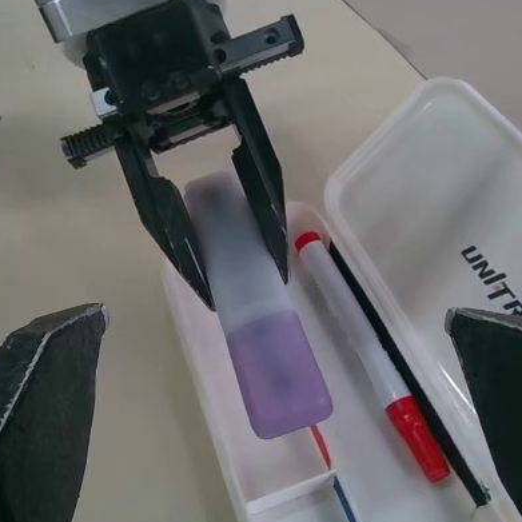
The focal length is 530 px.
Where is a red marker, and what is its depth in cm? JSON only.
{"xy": [391, 390], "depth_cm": 21.7}
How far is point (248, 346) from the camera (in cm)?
17.7
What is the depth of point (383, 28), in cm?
41.1
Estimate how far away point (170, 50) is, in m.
0.169
